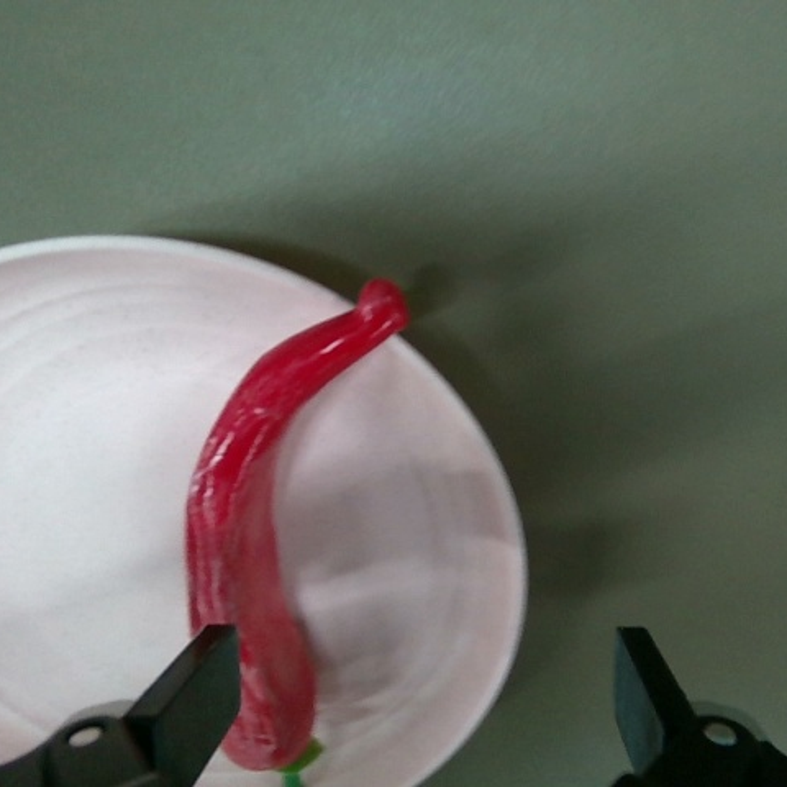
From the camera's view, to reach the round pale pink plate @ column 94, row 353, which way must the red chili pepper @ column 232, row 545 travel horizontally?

Left.

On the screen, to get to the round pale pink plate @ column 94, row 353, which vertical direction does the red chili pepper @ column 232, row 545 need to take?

Up.

